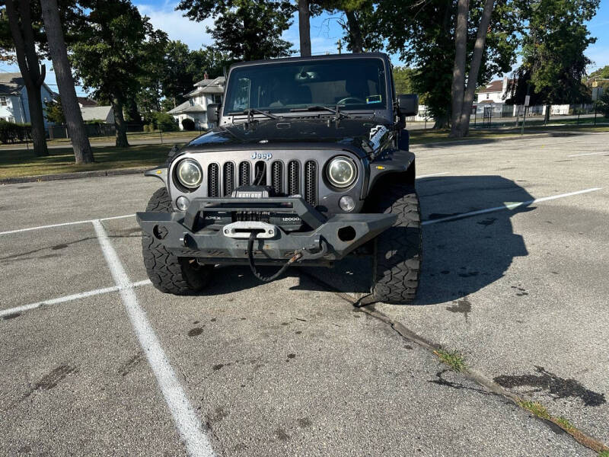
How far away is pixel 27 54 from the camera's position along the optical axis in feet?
60.9

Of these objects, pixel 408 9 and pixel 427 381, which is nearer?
pixel 427 381

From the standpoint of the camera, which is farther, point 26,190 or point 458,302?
point 26,190

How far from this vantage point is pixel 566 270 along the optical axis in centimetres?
410

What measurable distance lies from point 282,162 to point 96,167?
12.4 m

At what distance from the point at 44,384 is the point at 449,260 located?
355 centimetres

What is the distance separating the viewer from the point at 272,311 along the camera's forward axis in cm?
342

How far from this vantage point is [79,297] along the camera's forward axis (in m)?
3.82

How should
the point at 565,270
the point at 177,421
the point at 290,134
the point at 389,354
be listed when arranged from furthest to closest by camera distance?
the point at 565,270 > the point at 290,134 > the point at 389,354 > the point at 177,421

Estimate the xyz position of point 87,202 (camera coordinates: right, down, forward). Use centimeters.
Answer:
(-413, -50, 841)

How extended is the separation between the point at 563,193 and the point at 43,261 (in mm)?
7752

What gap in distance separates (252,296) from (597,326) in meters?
2.53

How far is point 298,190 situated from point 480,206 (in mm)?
4729

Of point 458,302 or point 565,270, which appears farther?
point 565,270

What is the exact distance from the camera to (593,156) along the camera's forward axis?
12.5m

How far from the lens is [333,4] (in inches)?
756

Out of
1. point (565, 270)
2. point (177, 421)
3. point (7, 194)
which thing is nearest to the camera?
point (177, 421)

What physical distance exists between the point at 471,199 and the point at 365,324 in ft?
16.3

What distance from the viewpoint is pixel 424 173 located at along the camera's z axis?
10.6 meters

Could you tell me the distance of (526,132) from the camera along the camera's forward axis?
84.1ft

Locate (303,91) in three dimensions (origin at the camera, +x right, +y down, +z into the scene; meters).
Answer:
(-0.01, -1.34, 4.32)

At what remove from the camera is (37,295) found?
3.90 m

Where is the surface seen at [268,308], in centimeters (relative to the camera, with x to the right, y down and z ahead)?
(-28, 62, 348)
